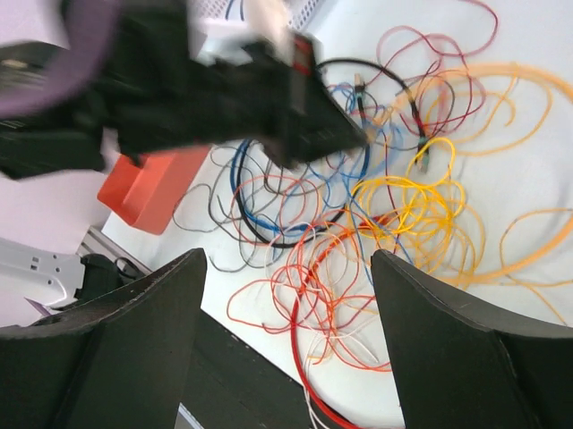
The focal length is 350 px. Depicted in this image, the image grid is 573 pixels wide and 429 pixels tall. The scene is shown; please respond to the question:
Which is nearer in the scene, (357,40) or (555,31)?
(555,31)

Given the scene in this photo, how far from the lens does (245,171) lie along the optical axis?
1.914 ft

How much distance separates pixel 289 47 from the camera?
23.6 centimetres

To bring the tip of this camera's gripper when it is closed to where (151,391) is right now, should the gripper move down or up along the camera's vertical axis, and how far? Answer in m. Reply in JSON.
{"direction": "down", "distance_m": 0.030}

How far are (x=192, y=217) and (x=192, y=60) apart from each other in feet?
1.48

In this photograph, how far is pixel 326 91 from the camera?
0.901 ft

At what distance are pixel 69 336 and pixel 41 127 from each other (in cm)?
18.9

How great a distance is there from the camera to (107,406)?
0.236ft

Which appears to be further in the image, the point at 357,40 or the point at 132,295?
the point at 357,40

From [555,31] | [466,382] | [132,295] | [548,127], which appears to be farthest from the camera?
[555,31]

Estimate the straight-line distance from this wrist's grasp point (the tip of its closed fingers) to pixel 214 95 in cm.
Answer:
13.3

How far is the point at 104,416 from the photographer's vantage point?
7.2 centimetres

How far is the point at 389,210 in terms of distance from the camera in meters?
0.42

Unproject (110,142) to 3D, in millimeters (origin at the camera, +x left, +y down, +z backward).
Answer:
(114, -47, -221)

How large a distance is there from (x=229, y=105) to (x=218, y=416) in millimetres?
393

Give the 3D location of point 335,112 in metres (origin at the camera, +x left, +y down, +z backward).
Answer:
(-0.037, -0.087, -0.291)

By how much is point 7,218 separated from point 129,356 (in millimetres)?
787

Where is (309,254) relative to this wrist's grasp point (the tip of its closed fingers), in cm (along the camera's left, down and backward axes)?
(-2.6, 3.3, -31.2)

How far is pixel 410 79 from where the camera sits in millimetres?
473

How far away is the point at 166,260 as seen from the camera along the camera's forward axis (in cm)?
61.5

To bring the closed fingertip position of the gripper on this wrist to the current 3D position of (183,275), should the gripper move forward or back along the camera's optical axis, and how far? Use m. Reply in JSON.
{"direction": "back", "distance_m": 0.031}

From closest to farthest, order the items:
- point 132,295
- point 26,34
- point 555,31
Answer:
point 132,295, point 555,31, point 26,34

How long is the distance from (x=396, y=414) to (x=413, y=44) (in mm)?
470

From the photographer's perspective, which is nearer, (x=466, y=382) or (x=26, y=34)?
(x=466, y=382)

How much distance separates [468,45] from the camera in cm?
44.4

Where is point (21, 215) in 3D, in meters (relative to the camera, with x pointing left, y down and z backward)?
(0.538, -0.002, -0.690)

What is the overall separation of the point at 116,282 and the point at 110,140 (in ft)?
1.21
